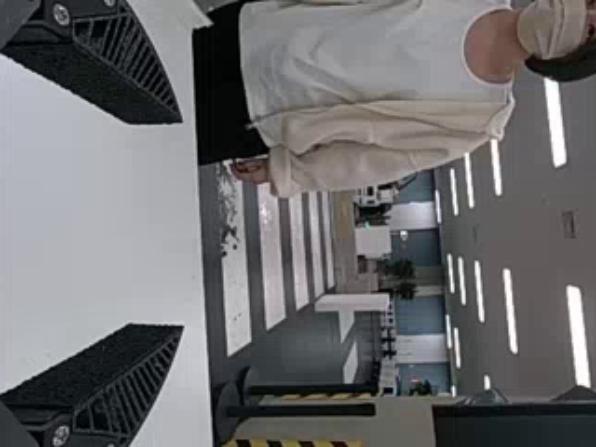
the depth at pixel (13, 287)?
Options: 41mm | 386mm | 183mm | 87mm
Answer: 386mm
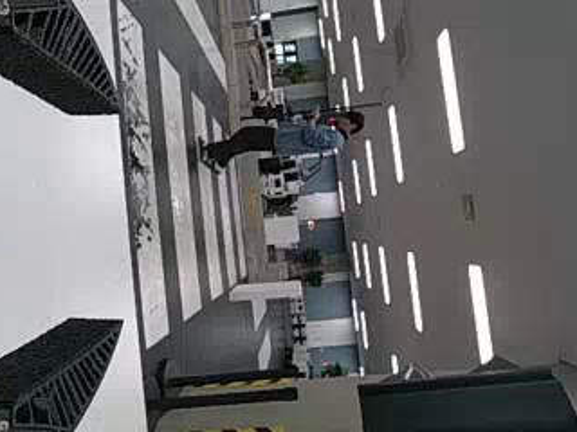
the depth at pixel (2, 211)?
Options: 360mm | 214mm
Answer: 360mm
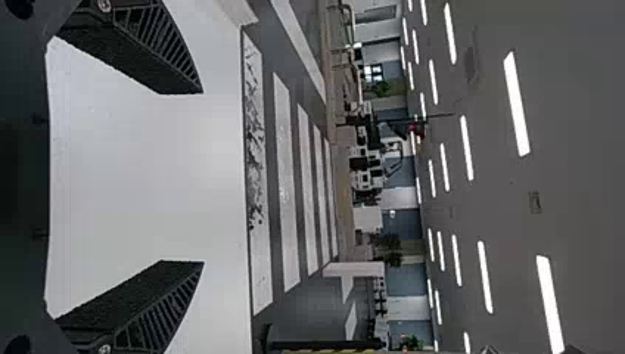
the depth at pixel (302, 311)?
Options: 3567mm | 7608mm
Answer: 3567mm
